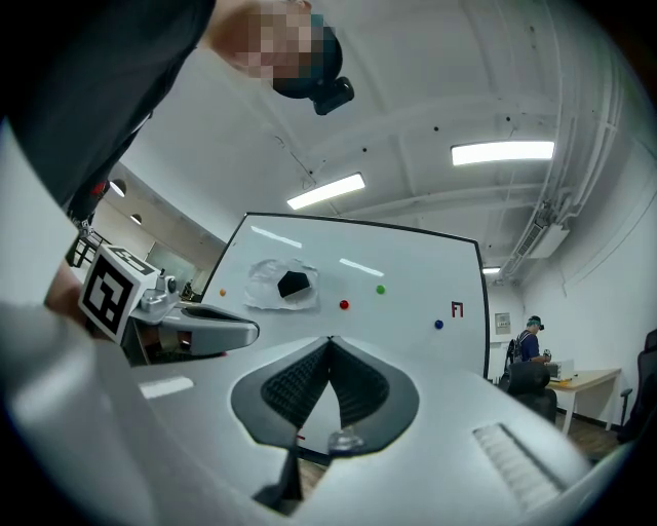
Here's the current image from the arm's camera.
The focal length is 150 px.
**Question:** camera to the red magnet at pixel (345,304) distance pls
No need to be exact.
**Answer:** about 20 inches

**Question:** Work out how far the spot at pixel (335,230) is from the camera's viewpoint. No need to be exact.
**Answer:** about 27 inches

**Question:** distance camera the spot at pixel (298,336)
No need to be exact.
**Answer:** about 19 inches

